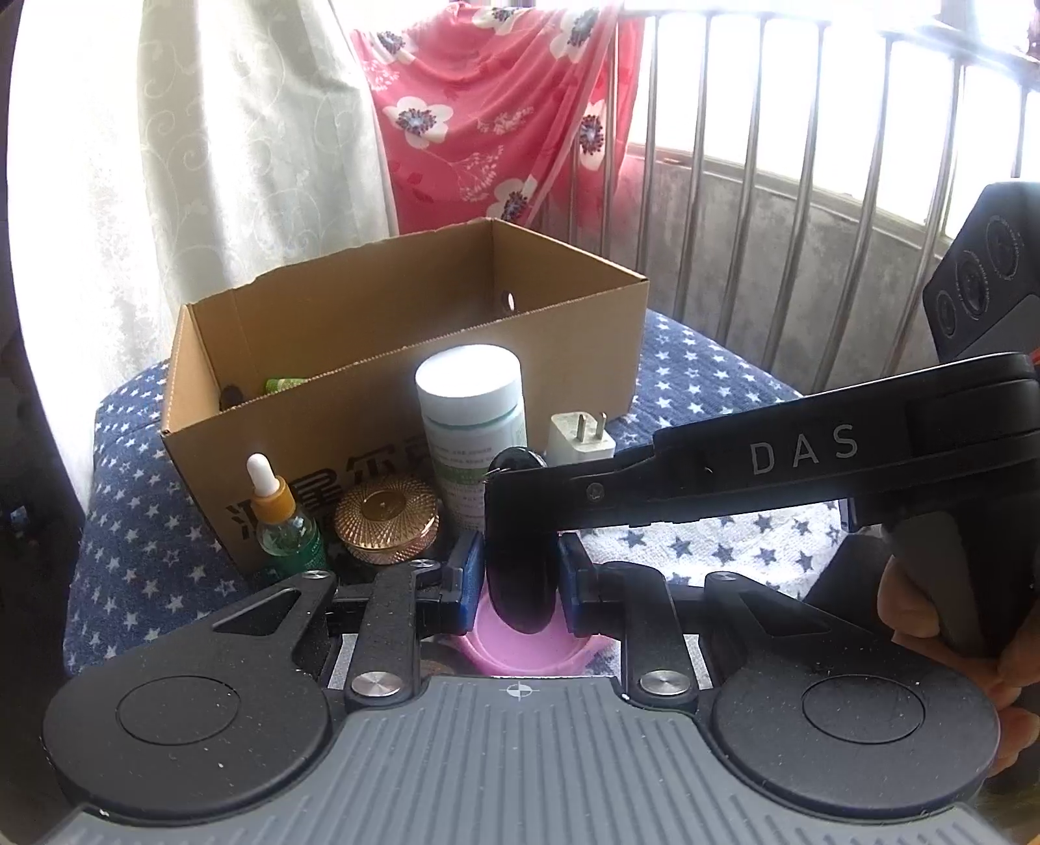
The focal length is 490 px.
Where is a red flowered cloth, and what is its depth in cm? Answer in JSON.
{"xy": [481, 95], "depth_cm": 116.1}
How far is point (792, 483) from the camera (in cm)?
7.0
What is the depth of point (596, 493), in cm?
10.2
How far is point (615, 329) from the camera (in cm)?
29.9
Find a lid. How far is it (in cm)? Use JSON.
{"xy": [467, 385], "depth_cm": 21.2}
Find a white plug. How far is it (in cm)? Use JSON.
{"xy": [579, 438], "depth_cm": 26.4}
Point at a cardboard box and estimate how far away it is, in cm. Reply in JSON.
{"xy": [351, 318], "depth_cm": 40.9}
